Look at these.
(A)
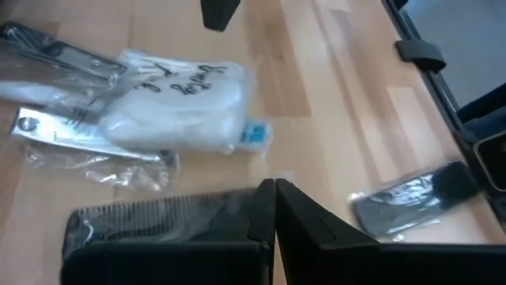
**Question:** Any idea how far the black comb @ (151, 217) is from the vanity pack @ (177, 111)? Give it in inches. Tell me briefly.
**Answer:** The distance is about 2.3 in.

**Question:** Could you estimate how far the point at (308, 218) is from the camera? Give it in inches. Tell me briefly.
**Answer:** The point at (308, 218) sits about 2.7 in away.

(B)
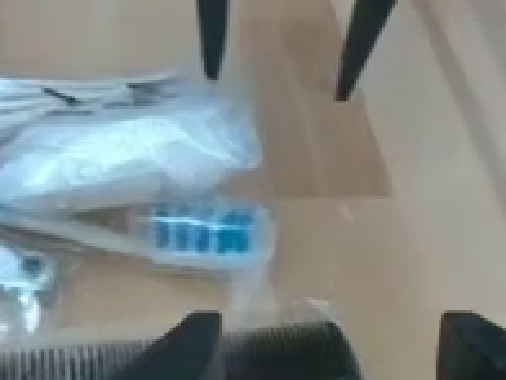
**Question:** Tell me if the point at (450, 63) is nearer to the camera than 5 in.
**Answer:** no

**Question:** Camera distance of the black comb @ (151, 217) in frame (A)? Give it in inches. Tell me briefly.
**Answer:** About 5.4 in.

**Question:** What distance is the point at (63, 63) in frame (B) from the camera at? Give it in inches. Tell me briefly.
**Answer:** That's 12.1 in.

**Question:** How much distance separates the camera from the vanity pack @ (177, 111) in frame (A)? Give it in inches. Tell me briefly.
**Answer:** Its depth is about 5.2 in.

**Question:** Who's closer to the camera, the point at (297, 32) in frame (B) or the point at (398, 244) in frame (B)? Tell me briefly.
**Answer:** The point at (398, 244) in frame (B) is closer to the camera.

